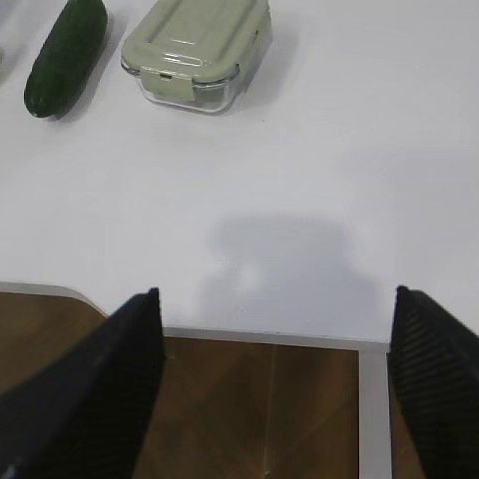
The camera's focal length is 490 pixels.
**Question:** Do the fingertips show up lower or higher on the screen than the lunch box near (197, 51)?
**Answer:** Lower

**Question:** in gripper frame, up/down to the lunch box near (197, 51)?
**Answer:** Up: 3.3 cm

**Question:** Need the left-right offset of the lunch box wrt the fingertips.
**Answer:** Left: 5.9 cm

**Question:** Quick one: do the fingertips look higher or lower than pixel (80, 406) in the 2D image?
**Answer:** Higher

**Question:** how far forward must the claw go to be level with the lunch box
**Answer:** Approx. 32.8 cm

